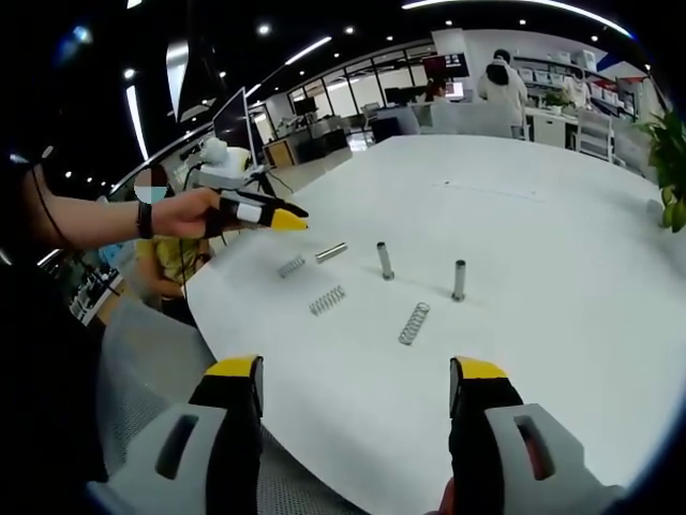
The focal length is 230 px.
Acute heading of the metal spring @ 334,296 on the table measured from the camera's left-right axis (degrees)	31
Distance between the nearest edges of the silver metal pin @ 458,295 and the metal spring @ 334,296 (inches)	6
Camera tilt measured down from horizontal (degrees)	36
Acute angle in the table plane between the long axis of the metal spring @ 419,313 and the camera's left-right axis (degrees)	53
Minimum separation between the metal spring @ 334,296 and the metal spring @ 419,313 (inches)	4
